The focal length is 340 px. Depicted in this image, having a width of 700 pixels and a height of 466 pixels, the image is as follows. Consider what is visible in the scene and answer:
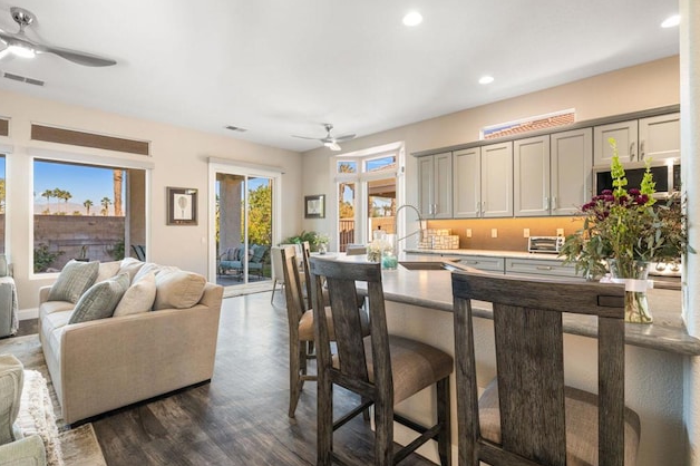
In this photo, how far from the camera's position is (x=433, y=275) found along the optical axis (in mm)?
2191

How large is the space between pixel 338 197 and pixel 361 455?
5846mm

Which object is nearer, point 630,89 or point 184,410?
point 184,410

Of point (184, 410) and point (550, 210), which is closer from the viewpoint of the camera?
point (184, 410)

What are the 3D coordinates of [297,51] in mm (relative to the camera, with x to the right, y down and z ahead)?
(-542, -1855, 3487)

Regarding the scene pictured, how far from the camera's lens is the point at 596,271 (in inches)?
46.1

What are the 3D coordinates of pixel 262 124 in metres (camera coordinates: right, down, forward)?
(-1.52, -1.89, 5.91)

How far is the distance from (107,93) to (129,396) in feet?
13.4

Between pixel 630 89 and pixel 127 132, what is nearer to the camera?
pixel 630 89

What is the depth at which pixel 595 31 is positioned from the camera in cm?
308

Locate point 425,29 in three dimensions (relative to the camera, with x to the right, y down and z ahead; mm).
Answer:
(679, -1836, 3069)

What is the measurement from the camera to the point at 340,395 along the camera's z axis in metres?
2.62

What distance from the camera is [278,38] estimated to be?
10.6 feet

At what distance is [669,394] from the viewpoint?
1111 millimetres

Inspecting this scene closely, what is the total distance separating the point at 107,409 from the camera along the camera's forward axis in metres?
2.28

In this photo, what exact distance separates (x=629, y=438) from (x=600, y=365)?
1.21 feet

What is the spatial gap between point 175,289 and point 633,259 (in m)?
2.71

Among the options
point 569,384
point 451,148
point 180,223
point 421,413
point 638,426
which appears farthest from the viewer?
point 180,223

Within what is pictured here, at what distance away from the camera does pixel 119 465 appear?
5.99 feet

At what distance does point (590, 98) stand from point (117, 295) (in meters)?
5.24

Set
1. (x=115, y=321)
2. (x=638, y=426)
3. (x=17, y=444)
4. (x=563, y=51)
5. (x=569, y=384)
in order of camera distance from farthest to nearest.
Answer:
(x=563, y=51), (x=115, y=321), (x=569, y=384), (x=638, y=426), (x=17, y=444)

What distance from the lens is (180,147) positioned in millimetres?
6105

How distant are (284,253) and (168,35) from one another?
253 cm
